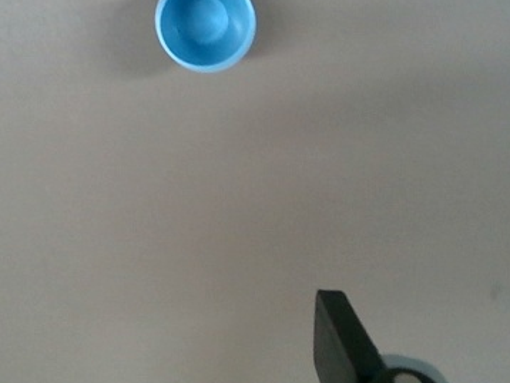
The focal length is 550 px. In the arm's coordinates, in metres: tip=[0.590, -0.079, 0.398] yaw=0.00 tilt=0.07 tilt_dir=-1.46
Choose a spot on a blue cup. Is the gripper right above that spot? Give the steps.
Blue cup: pixel (205, 14)
Where the gripper would land: (173, 115)
Offset right in the image ≈ 0.033 m
Offset up in the image ≈ 0.100 m
Image right, in the arm's axes = (cos(yaw), sin(yaw)) = (cos(0.00), sin(0.00)) = (1.000, 0.000)
Image up, in the arm's axes = (-sin(yaw), cos(yaw)) = (0.000, 1.000)
Move = offset right × image right + offset up × image up = 0.033 × (1.000, 0.000) + 0.100 × (0.000, 1.000) = (0.033, 0.100) m
New position = tip + move = (0.590, -0.079) + (0.033, 0.100) = (0.623, 0.021) m
Distance to move = √(0.033² + 0.100²) = 0.105 m
Lined up (within 0.02 m)? 0.105 ≥ 0.02, so no
